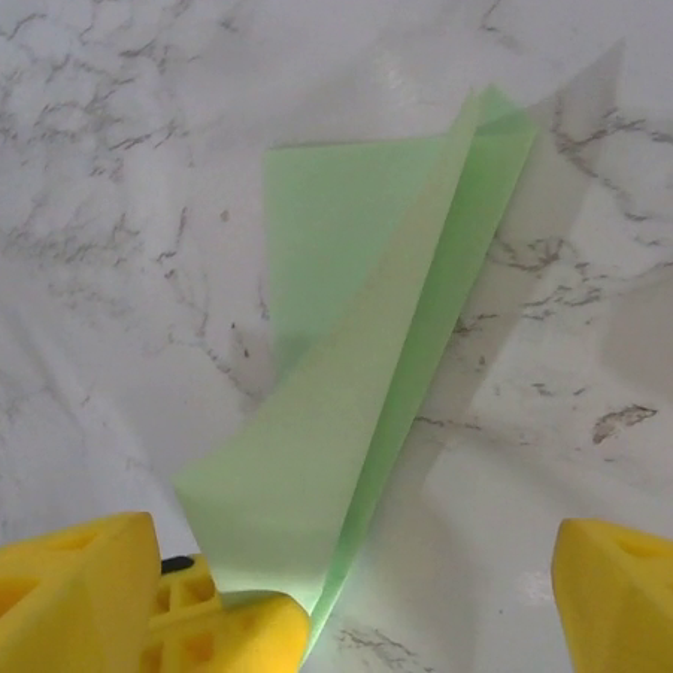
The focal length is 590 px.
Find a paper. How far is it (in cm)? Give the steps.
Position in the image: (381, 229)
Endpoints: (215, 580), (404, 141)
Size in pixels = sqrt((404 - 215)**2 + (580 - 141)**2) = 478 px
True size ~ 13.0 cm
Depth = focal length * true size / size in pixels = 590 * 13.0 / 478 = 16.0 cm
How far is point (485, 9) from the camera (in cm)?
12.0
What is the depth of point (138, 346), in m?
0.236
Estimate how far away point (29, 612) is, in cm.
6.2
